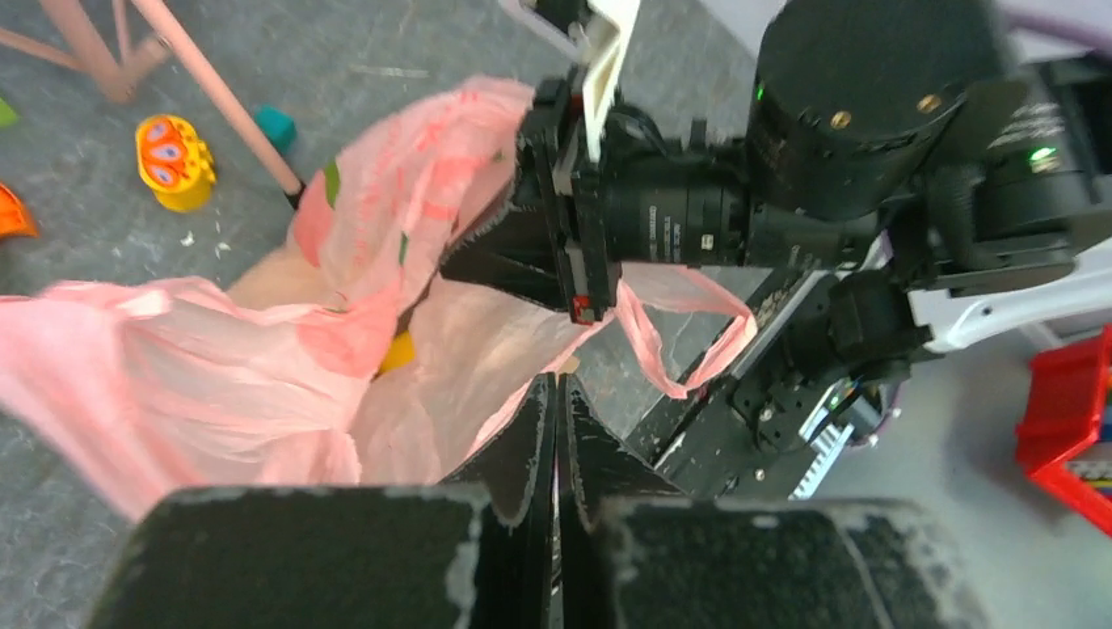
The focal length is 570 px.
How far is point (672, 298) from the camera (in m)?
0.330
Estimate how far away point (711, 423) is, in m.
0.509
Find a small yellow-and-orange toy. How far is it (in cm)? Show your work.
Location: (172, 151)
Edge pixels: (142, 178), (206, 146)
Size in the image = sqrt((206 - 142)^2 + (178 - 146)^2) = 72 px
Actual size: about 4.9 cm
Distance from the camera = focal length * actual size / size in the image = 570 * 4.9 / 72 = 38.8 cm
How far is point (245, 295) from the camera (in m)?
0.388
